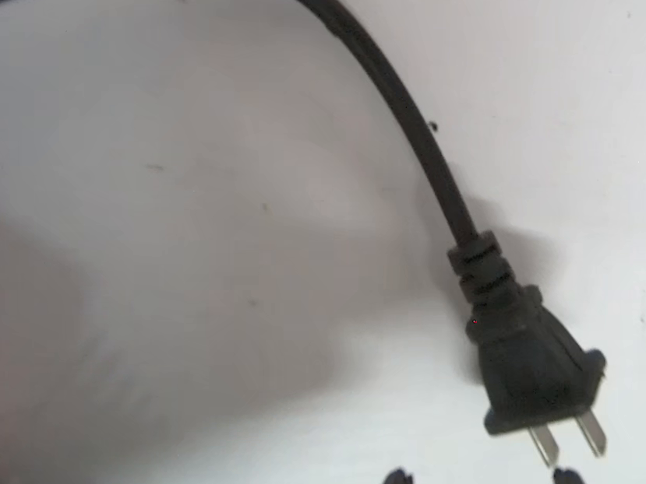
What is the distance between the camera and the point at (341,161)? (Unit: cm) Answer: 11.4
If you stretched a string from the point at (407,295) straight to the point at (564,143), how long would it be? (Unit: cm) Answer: 5.5
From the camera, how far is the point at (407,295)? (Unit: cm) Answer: 11.9
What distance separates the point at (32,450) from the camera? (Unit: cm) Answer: 10.9
